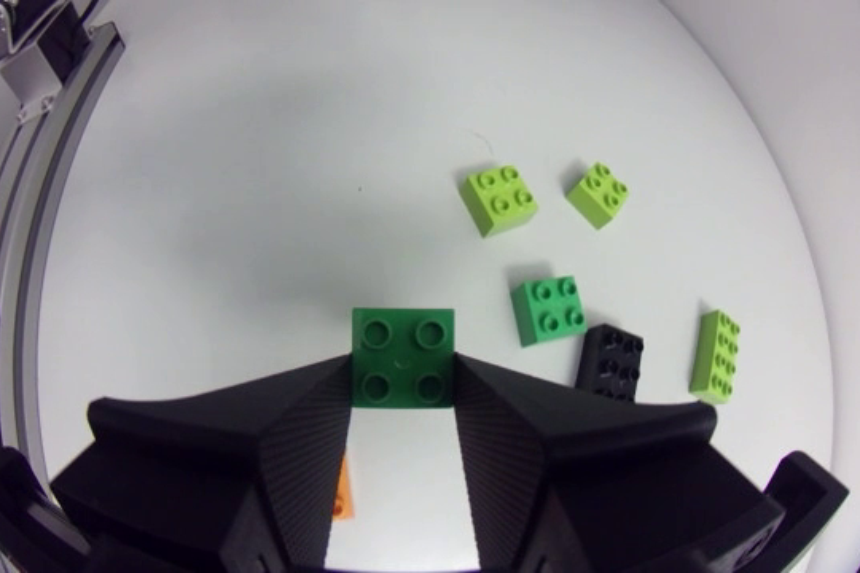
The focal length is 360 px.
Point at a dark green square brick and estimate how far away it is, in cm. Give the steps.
Position in the image: (402, 358)
Opposite edges: (403, 309), (403, 408)
Size in the image = 408 − 309 = 99 px
Real size ≈ 3.1 cm
Depth = focal length × real size / size in the image = 360 × 3.1 / 99 = 11.3 cm
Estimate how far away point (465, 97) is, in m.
0.236
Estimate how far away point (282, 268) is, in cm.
17.9
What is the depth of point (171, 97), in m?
0.209
